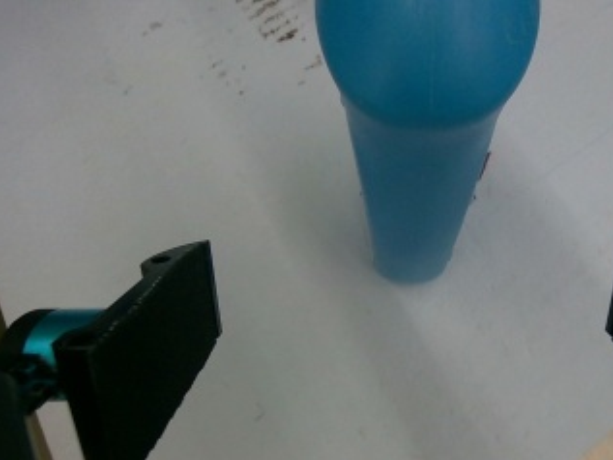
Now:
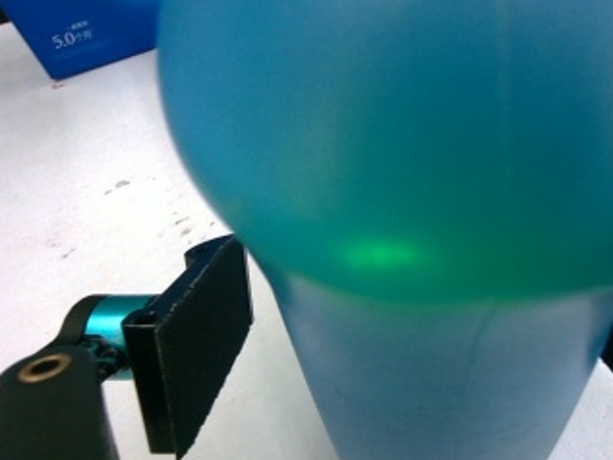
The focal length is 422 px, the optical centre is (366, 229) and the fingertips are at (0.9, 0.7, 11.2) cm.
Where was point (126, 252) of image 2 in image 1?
[176, 90]
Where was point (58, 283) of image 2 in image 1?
[128, 114]
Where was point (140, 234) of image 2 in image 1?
[184, 75]
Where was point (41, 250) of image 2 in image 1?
[103, 86]
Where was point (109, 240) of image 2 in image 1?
[159, 79]
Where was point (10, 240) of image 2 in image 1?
[74, 76]
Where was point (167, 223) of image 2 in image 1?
[205, 65]
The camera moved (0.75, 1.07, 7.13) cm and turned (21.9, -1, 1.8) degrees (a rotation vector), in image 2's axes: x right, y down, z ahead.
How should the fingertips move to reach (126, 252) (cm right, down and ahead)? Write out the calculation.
In image 1: (176, 90)
Lens distortion: small
Without the rotation = (176, 90) rotated by (-21.9, 1, -1.8) degrees = (192, 262)
Parallax in x = 192 - 126 = 66 px
Pixels from centre = 192 - 366 = -174 px
Depth = (focal length * move right - pixels from centre * move ahead) / parallax = (422 * 0.75 - (-174) * 7.13) / 66 = (316.5 - (-1240.62)) / 66 = 1557.12 / 66 = 23.6 cm
Right of the camera = (x - centre x) * depth / focal length = (126 - 366) * 23.6 / 422 = -13.4 cm
Down from the camera = (y - centre y) * depth / focal length = (252 - 229) * 23.6 / 422 = 1.3 cm
Offset = (right, down, depth) - fingertips = (-13.4, 1.3, 23.6) - (0.9, 0.7, 11.2) = (-14.3, 0.6, 12.4) cm
Between the fingers? no
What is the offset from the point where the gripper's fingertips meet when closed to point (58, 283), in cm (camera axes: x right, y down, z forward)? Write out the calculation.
In image 1: (128, 114)
Lens distortion: small
Without the rotation = (128, 114) rotated by (-21.9, 1, -1.8) degrees = (143, 286)
Parallax in x = 143 - 58 = 85 px
Pixels from centre = 143 - 366 = -223 px
Depth = (focal length * move right - pixels from centre * move ahead) / parallax = (422 * 0.75 - (-223) * 7.13) / 85 = (316.5 - (-1589.99)) / 85 = 1906.49 / 85 = 22.4 cm
Right of the camera: about -16.5 cm
Down from the camera: about 2.9 cm
Offset = (right, down, depth) - fingertips = (-16.5, 2.9, 22.4) - (0.9, 0.7, 11.2) = (-17.4, 2.2, 11.2) cm
Between the fingers? no
